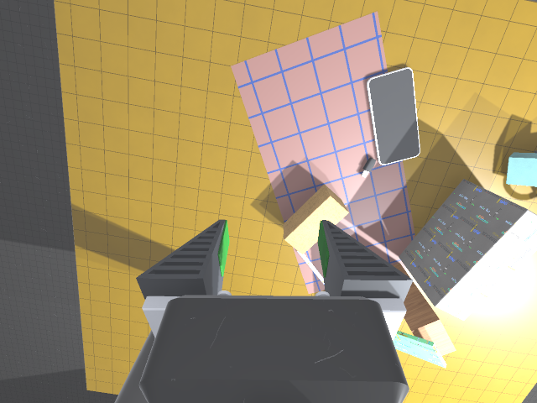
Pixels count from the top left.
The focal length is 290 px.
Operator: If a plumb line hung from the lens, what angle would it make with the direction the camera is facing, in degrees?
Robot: 21°.
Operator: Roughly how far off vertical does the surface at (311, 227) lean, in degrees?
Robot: 90°.
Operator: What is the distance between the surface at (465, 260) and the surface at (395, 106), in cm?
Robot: 26 centimeters.
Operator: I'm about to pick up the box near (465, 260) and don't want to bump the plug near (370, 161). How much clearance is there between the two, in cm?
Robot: 15 centimeters.
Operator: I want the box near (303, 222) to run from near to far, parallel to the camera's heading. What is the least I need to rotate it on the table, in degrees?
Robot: 37°.
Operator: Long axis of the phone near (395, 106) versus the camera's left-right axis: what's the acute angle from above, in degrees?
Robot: 74°.
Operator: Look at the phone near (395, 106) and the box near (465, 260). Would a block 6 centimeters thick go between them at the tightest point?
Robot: Yes.
